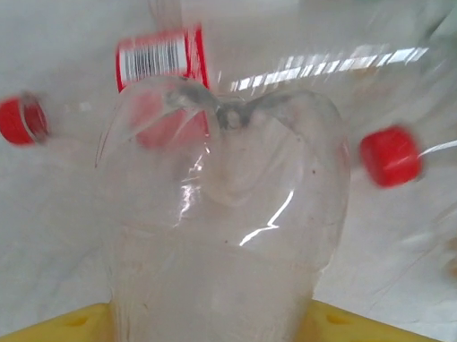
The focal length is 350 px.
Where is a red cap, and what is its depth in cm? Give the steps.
Position in the image: (389, 150)
Edge pixels: (381, 130), (400, 184)
Apparent size = √((400 − 381)² + (184 − 130)²) = 57 px
Physical size ≈ 2.8 cm
Depth = focal length × physical size ÷ apparent size = 350 × 2.8 ÷ 57 = 17.2 cm
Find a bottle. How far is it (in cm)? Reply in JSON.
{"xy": [454, 134], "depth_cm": 20.6}
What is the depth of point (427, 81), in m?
0.212
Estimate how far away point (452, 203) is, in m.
0.202
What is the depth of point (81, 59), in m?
0.249
